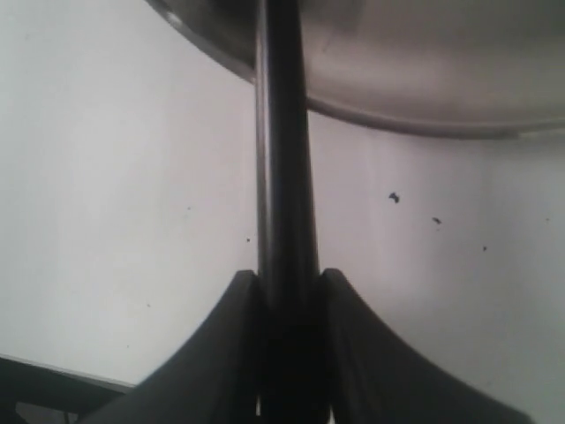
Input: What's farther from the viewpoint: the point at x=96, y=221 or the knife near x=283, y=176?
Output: The point at x=96, y=221.
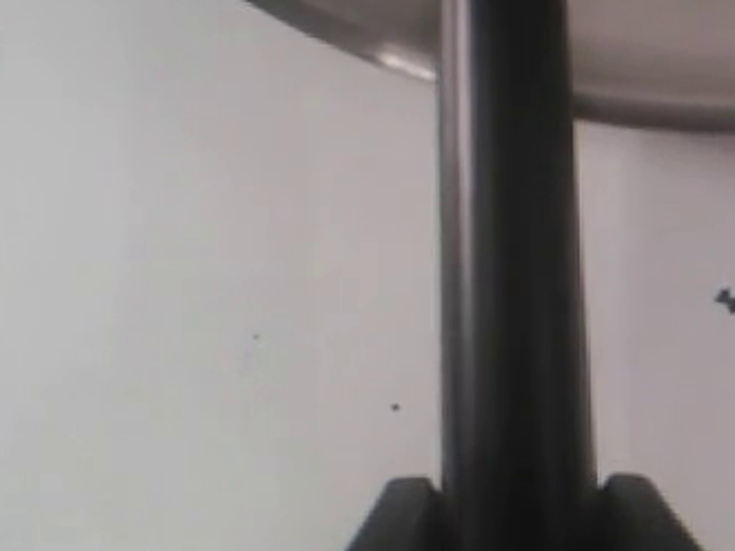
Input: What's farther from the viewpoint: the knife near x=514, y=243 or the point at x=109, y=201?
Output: The point at x=109, y=201.
